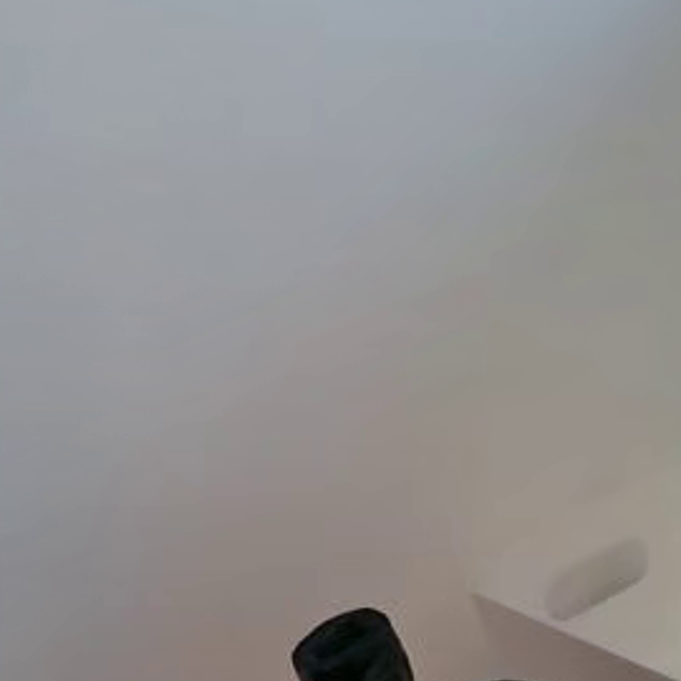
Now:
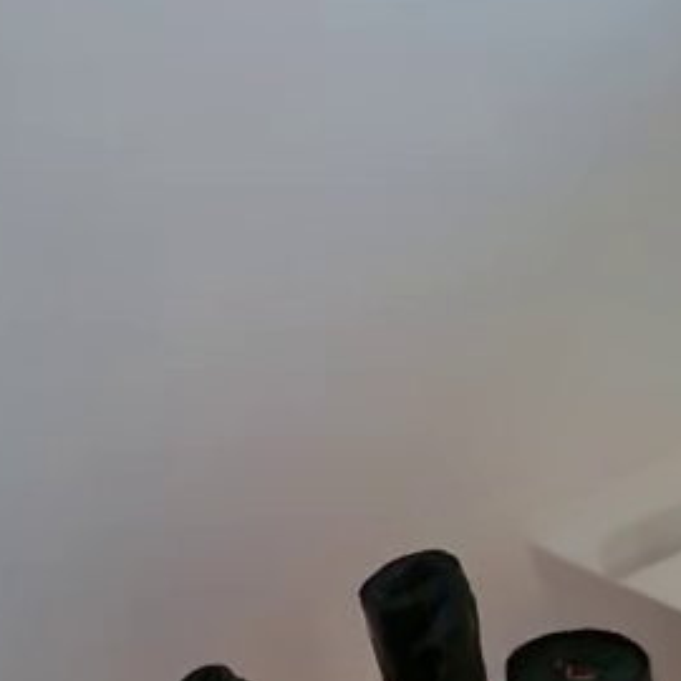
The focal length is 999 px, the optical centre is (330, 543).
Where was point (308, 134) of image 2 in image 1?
[227, 210]
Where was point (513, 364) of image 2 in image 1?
[447, 416]
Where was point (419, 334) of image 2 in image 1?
[351, 393]
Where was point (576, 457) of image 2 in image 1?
[517, 502]
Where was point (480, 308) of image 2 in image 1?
[410, 364]
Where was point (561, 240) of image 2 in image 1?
[485, 293]
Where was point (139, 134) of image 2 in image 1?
[60, 222]
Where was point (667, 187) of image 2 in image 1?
[585, 235]
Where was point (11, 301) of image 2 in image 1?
out of view
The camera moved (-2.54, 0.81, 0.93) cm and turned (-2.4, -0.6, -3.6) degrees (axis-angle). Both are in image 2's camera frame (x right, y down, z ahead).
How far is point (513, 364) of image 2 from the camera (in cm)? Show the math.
In image 1: (447, 416)
Lens distortion: small
Corrected for the turn = (447, 416) rotated by (2.4, 0.6, 3.6) degrees = (467, 381)
Parallax in x = 467 - 513 = -46 px
Pixels from centre = 467 - 330 = 137 px
Depth = (focal length * move right - pixels from centre * move ahead) / parallax = (999 * (-2.54) - 137 * 0.93) / (-46) = (-2537.46 - 127.41) / (-46) = -2664.87 / (-46) = 57.9 cm
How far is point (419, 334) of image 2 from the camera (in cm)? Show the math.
In image 1: (351, 393)
Lens distortion: small
Corrected for the turn = (351, 393) rotated by (2.4, 0.6, 3.6) degrees = (372, 352)
Parallax in x = 372 - 419 = -47 px
Pixels from centre = 372 - 330 = 42 px
Depth = (focal length * move right - pixels from centre * move ahead) / parallax = (999 * (-2.54) - 42 * 0.93) / (-47) = (-2537.46 - 39.06) / (-47) = -2576.52 / (-47) = 54.8 cm
